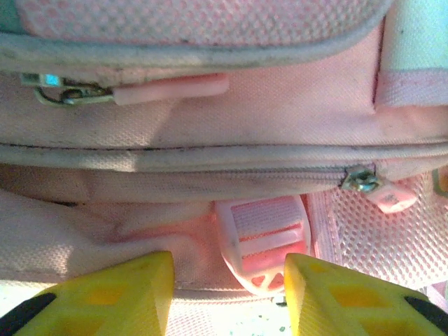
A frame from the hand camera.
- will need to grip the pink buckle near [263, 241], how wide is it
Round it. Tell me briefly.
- Around 0.03 m across.
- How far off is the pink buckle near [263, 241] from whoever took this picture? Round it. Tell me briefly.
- 0.08 m from the camera.
